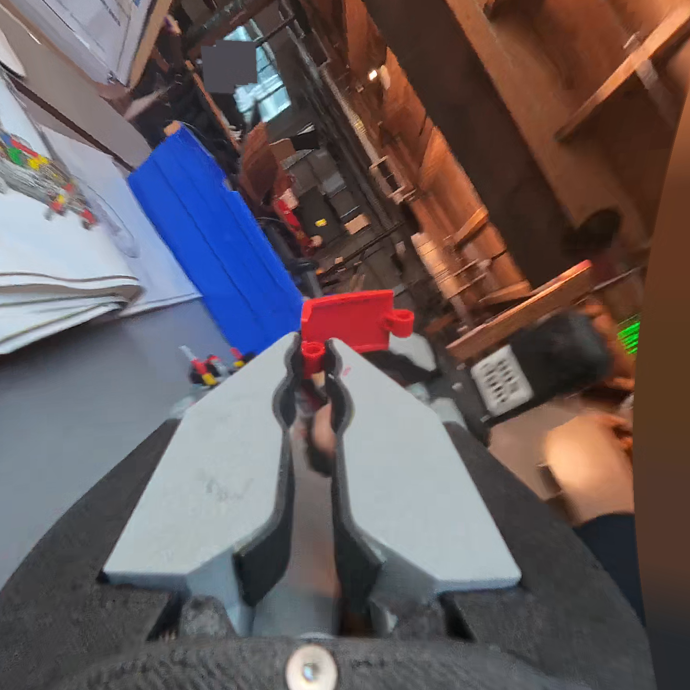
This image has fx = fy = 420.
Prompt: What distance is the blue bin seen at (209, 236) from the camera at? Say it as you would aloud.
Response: Fifty-four centimetres.

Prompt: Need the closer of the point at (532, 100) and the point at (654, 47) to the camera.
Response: The point at (654, 47).

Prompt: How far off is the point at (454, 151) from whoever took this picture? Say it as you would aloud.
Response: Four hundred thirty-two centimetres.

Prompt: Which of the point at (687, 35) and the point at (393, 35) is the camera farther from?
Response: The point at (393, 35).

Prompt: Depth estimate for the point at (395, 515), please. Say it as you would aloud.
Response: Seven centimetres.

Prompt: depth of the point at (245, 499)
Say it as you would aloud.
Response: Seven centimetres.

